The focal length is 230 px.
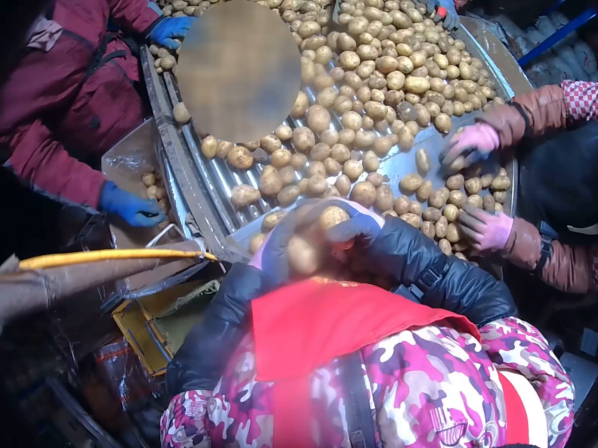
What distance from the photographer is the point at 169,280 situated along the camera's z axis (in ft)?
1.584

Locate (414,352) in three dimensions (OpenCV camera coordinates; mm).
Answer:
(85, 98, 138)

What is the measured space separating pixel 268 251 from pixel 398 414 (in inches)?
12.05

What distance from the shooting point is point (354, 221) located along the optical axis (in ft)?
1.052

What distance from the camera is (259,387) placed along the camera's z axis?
154mm

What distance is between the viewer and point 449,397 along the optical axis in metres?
0.093

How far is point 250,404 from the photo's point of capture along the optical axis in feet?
0.454

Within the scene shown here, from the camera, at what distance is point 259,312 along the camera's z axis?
0.835ft

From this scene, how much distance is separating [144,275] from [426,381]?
67.8 centimetres

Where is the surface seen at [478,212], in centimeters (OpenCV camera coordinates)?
(39.9, -2.9, 40.0)

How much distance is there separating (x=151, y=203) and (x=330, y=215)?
0.429 metres

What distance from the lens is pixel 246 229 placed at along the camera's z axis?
512 mm

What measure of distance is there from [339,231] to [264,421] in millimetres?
251

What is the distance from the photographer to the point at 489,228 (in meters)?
0.372

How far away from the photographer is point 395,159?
504mm

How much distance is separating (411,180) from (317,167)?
212 mm

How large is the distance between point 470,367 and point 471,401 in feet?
0.107

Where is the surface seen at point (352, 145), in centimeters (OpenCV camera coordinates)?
(11.8, -17.9, 49.1)
